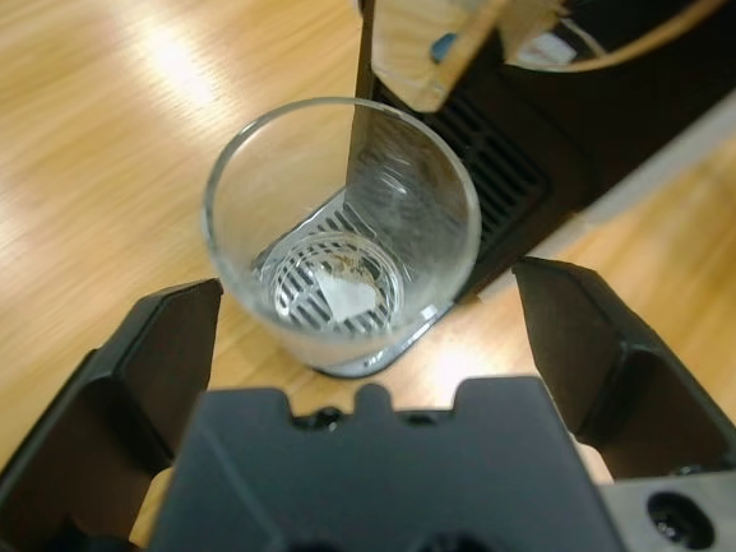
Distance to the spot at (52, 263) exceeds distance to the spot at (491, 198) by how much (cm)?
6.4 centimetres

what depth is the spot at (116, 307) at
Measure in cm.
18.6 centimetres

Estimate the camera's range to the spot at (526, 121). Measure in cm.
9.8 centimetres

